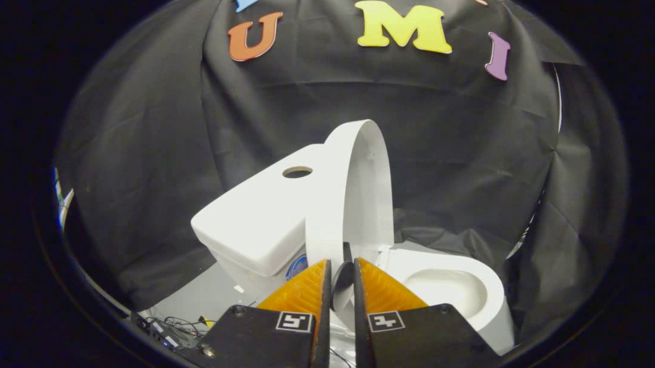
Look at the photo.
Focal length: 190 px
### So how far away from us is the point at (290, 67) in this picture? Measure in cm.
74.5 cm

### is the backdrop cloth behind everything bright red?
no, the cloth is black.

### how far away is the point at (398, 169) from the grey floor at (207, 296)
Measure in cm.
125.3 cm

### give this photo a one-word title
toilet

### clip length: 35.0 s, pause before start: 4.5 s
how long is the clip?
35.0 s

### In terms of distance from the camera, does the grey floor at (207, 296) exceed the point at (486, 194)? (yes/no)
no

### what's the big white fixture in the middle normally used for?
it's a toilet, used for going to the bathroom and flushing waste away.

